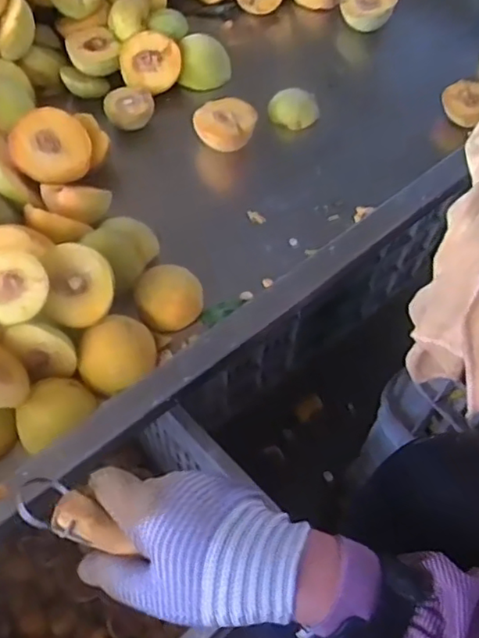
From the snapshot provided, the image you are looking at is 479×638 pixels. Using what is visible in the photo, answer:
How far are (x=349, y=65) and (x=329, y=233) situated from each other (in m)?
0.296

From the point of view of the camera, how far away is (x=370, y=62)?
76.9 cm

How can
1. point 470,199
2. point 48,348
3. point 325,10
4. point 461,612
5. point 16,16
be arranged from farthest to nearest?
point 325,10 → point 16,16 → point 48,348 → point 470,199 → point 461,612

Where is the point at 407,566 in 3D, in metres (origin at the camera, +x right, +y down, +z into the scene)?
(0.093, 0.137, 0.329)

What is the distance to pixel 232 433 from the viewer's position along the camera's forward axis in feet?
2.832

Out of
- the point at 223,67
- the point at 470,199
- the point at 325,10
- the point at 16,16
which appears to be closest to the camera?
the point at 470,199

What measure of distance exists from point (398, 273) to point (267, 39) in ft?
1.265

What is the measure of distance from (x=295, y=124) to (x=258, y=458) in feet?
1.447

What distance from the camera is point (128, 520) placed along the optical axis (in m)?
0.328

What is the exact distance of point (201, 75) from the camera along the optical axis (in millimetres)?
689

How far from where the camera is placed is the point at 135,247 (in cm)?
55.7

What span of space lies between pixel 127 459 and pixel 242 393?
183mm

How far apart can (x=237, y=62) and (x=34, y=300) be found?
20.33 inches

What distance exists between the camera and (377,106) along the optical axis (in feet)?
2.523

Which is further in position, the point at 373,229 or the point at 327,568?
the point at 373,229

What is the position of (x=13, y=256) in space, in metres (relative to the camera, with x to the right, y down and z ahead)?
(-0.171, -0.046, 0.478)

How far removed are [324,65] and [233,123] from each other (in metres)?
0.245

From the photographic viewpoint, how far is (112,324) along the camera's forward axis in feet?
1.663

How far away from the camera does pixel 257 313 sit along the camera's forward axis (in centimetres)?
49.3

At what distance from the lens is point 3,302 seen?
474 mm

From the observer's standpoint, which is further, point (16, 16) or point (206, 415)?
point (206, 415)

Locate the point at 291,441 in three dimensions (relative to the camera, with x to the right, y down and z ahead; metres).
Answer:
(0.076, 0.178, 0.877)

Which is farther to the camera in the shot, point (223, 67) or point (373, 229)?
point (223, 67)
